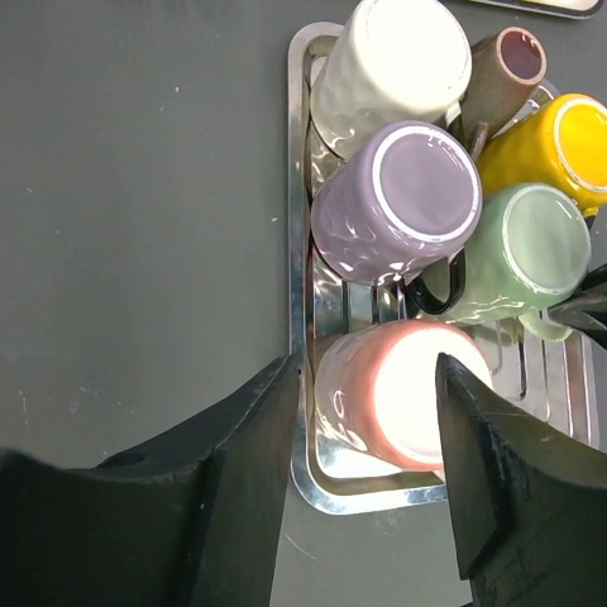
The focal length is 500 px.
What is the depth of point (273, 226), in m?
0.337
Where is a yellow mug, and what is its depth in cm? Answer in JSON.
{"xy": [570, 146], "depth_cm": 33.5}
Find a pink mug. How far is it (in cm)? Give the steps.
Location: (376, 392)
Edge pixels: (364, 451), (432, 321)
Size in pixels = √((432 - 364)² + (451 - 321)²) = 147 px
Real size ≈ 8.0 cm
Distance from the camera = focal length · real size / size in pixels = 500 · 8.0 / 147 = 27.2 cm
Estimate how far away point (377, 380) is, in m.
0.253
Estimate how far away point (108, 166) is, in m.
0.303
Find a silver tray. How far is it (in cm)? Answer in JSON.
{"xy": [548, 378], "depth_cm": 40.5}
